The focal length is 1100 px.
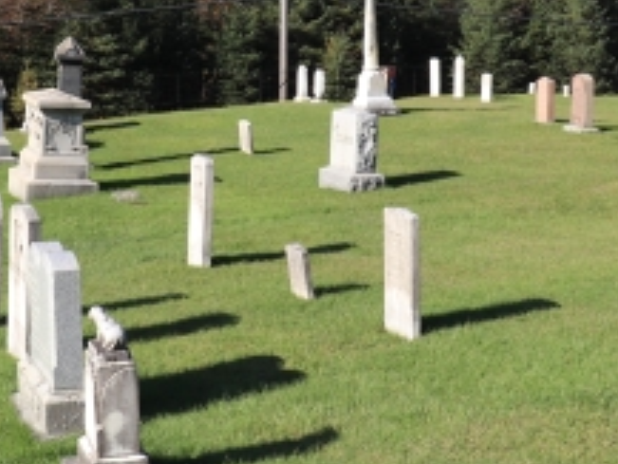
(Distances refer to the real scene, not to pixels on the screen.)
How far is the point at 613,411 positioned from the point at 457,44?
50.4 m

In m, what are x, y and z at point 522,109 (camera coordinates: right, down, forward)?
(6.29, -3.72, 33.86)

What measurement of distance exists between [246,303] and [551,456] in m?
4.60

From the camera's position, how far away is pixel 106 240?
15042mm

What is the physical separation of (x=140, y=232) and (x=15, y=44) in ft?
109

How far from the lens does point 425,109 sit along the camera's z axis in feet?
110

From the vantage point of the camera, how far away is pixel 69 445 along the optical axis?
726 centimetres

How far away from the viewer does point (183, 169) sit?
22273mm

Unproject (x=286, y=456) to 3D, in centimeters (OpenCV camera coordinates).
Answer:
(-16, 137, 700)

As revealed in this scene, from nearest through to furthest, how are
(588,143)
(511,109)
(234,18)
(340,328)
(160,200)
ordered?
(340,328) → (160,200) → (588,143) → (511,109) → (234,18)

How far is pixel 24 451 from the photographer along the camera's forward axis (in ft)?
23.4

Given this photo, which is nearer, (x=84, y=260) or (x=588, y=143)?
(x=84, y=260)

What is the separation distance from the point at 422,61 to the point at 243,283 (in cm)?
4616

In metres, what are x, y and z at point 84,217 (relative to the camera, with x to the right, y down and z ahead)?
(-3.49, -0.21, 16.87)

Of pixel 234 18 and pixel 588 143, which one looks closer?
pixel 588 143

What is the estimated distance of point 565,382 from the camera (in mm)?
8348

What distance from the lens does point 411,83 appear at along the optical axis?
57080 millimetres

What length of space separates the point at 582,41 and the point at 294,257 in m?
45.2

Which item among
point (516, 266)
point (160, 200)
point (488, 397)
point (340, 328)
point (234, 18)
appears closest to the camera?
point (488, 397)

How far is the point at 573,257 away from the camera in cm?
1346

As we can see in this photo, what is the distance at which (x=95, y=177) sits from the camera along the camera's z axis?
2121 centimetres

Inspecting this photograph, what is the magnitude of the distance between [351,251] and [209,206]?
2.04 meters

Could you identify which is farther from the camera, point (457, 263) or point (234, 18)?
point (234, 18)
